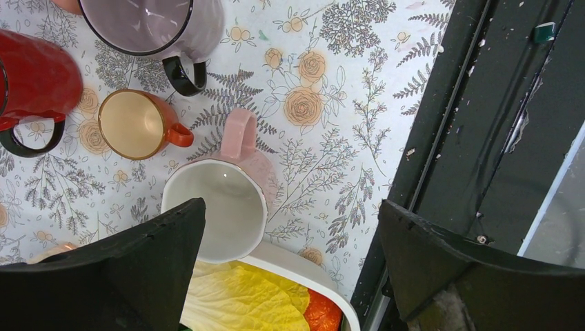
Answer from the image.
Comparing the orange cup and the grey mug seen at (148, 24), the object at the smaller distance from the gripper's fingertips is the orange cup.
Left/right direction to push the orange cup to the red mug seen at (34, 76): left.
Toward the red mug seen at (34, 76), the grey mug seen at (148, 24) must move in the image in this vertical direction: down.
